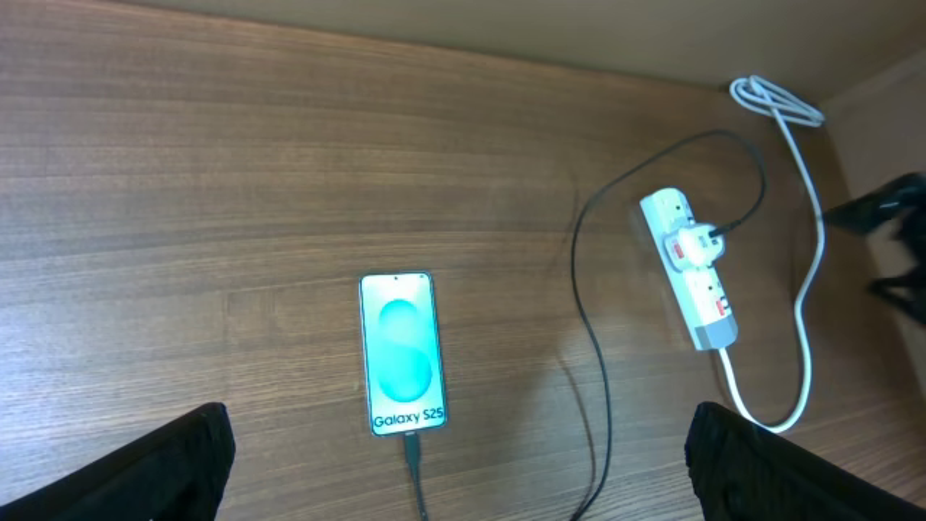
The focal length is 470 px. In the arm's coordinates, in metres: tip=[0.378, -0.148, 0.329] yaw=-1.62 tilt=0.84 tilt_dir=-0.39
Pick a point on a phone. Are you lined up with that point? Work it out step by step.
Phone: at (407, 400)
Spot straight below the gripper: (318, 418)
Gap right in the picture ≈ 0.076 m
Gap up in the picture ≈ 0.018 m
Picture right, in the arm's axes = (cos(yaw), sin(yaw)) = (cos(-1.62), sin(-1.62)) = (-0.049, -0.999)
Picture up, in the arm's axes = (-sin(yaw), cos(yaw)) = (0.999, -0.049)
Move = gap right * picture right + gap up * picture up = 0.076 * (-0.049, -0.999) + 0.018 * (0.999, -0.049) = (0.014, -0.077) m
Goal = tip + move = (0.378, -0.148) + (0.014, -0.077) = (0.392, -0.225) m
Distance to move = sqrt(0.014^2 + (-0.077)^2) = 0.078 m
Lined up (within 0.02 m)? 0.078 >= 0.02, so no
